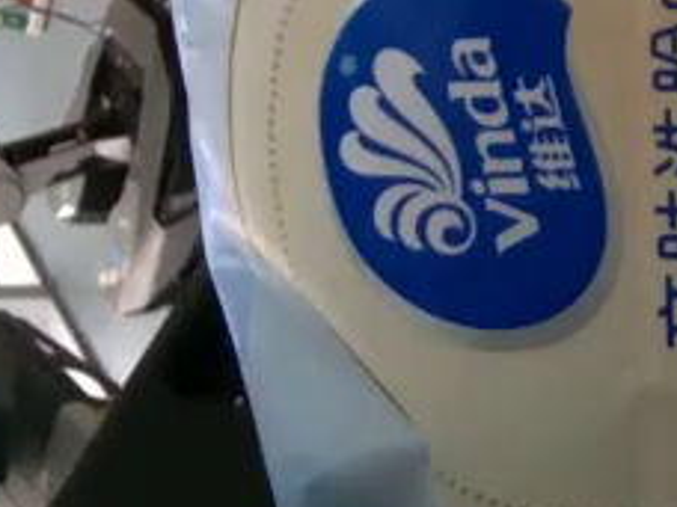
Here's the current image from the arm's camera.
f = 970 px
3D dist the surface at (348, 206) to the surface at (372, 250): 3 mm
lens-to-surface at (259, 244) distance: 69 mm
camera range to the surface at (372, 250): 64 mm
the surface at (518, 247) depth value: 60 mm
